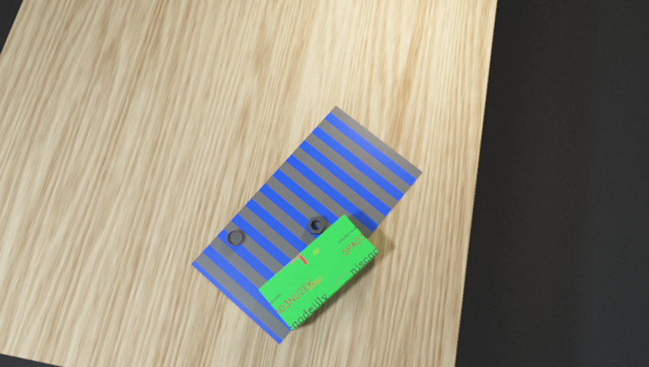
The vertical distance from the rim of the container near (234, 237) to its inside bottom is 1.0 cm.
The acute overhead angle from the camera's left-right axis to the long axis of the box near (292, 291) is 42°.
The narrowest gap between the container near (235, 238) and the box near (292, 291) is 10.0 cm.
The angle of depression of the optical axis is 74°.
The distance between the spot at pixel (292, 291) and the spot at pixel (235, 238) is 16.9 cm.
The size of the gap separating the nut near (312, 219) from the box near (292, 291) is 0.8 cm.
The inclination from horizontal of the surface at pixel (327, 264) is 0°.
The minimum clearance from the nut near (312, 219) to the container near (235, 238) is 13.0 cm.
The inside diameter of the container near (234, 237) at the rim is 2.8 cm.
